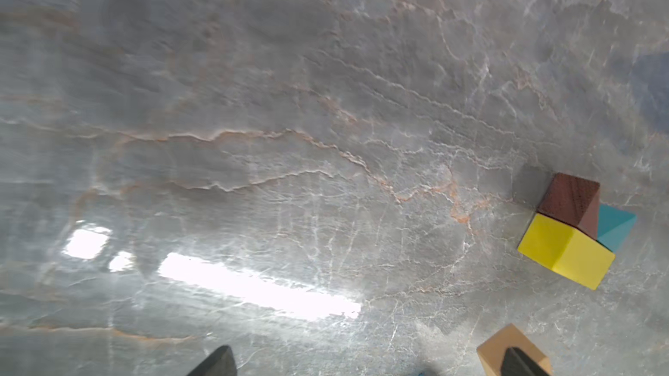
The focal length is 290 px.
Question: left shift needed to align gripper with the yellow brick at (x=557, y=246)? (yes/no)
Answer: No

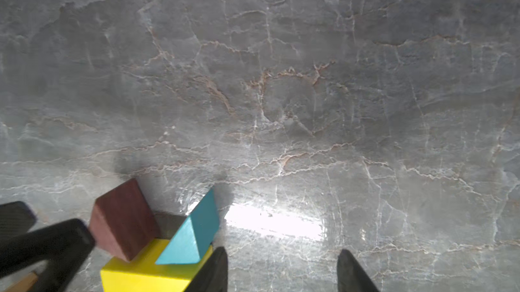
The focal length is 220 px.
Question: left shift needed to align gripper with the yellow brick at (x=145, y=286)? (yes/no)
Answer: Yes

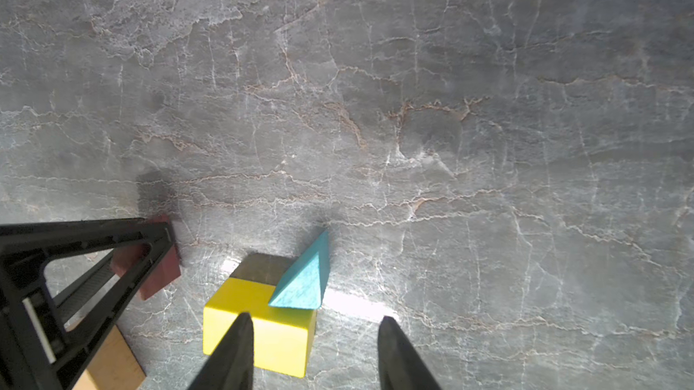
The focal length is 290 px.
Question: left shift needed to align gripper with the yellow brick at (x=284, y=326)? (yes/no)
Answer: Yes

